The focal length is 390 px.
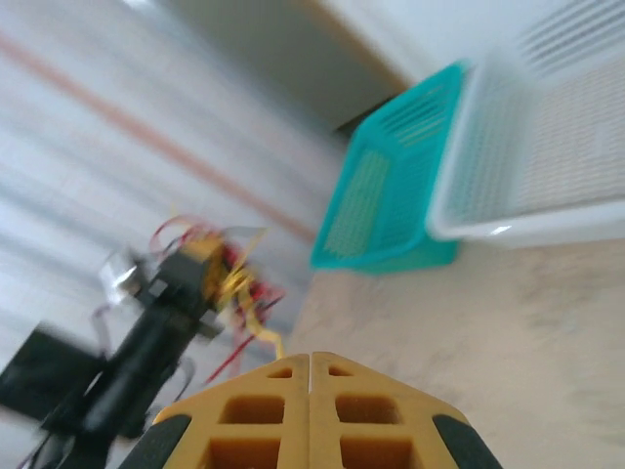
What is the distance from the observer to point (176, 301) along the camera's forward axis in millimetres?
372

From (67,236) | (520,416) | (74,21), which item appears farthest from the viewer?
(74,21)

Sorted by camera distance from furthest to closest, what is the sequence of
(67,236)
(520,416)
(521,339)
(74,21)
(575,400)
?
(74,21) → (67,236) → (521,339) → (520,416) → (575,400)

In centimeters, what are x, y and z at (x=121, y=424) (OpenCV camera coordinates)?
(-17.2, 17.5, 34.8)

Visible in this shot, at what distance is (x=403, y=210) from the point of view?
0.703 metres

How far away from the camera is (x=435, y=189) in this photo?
1.608ft

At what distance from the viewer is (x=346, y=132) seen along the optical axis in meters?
1.020

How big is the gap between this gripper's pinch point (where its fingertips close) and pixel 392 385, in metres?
0.025

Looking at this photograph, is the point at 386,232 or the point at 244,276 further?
the point at 386,232

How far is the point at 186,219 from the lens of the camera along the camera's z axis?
0.805 m

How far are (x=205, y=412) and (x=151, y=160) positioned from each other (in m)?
0.800

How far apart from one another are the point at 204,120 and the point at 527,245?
0.683 meters

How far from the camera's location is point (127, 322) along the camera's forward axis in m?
0.725

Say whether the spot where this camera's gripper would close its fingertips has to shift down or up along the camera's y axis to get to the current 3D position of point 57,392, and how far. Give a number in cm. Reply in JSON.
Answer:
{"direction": "down", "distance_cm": 10.3}

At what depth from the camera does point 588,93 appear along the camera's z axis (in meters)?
0.495

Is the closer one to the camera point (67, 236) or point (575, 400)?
point (575, 400)

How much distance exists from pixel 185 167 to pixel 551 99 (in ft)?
2.199

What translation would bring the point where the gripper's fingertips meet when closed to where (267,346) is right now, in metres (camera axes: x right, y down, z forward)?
(-0.097, 0.221, 0.766)

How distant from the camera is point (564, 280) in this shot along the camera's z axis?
0.408m

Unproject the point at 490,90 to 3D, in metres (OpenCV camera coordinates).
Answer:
(0.259, -0.203, 0.547)

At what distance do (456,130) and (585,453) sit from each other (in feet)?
1.253

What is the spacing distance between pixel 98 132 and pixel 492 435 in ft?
2.619

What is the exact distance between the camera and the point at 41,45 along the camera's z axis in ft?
2.312

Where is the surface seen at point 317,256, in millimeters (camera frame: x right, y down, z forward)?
(13, 43, 677)

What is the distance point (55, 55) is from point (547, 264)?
879mm

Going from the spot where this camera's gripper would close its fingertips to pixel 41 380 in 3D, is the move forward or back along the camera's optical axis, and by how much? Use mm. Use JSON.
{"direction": "forward", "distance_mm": 227}

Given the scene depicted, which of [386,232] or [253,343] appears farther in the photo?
[253,343]
